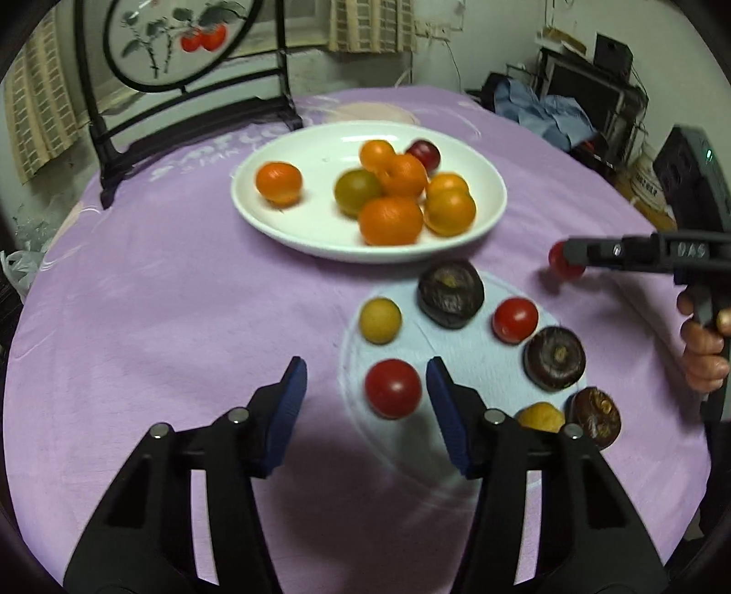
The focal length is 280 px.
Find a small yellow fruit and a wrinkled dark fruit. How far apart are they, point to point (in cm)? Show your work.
Small yellow fruit: at (379, 322), depth ~ 15.3 cm
Wrinkled dark fruit: at (450, 294), depth ~ 16.4 cm
Difference across the image ~ 4.6 cm
Depth difference = 16.4 - 15.3 = 1.1 cm
Straight-line distance = sqrt(difference across the image**2 + depth difference**2) = sqrt(4.6**2 + 1.1**2) = 4.7 cm
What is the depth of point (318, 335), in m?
0.17
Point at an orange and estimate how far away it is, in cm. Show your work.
Pixel: (387, 221)
Edge pixels: (358, 222), (423, 220)
Apparent size = sqrt((423 - 358)**2 + (222 - 220)**2) = 65 px
Actual size ~ 4.3 cm
Distance = focal length * actual size / apparent size = 280 * 4.3 / 65 = 18.5 cm
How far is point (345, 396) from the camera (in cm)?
14.4
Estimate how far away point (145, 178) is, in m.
0.32
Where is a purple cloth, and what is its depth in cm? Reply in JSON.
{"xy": [161, 310], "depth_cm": 17.1}
